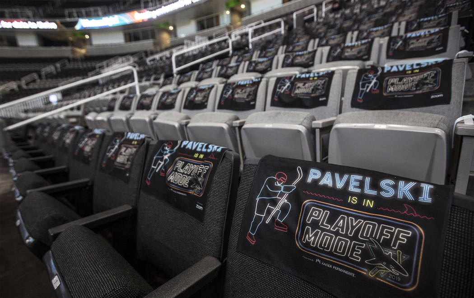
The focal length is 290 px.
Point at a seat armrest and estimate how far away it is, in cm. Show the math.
Pixel: (94, 219)
Opposite edges: (48, 233), (133, 209)
Apparent size = √((133 - 48)² + (233 - 209)²) = 88 px
True size ≈ 35.2 cm
Distance from the camera = focal length · true size / apparent size = 290 · 35.2 / 88 = 116.0 cm
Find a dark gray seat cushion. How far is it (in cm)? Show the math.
Pixel: (397, 118)
Opposite edges: (338, 115), (448, 121)
Apparent size = √((448 - 338)² + (121 - 115)²) = 110 px
True size ≈ 42.0 cm
Distance from the camera = focal length · true size / apparent size = 290 · 42.0 / 110 = 110.7 cm
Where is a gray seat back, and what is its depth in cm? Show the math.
Pixel: (180, 225)
Opposite edges: (155, 268), (226, 151)
Apparent size = √((226 - 155)² + (268 - 151)²) = 137 px
True size ≈ 45.3 cm
Distance from the camera = focal length · true size / apparent size = 290 · 45.3 / 137 = 95.9 cm
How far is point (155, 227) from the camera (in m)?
1.087
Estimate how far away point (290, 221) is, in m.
0.696
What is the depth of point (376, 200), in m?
0.626
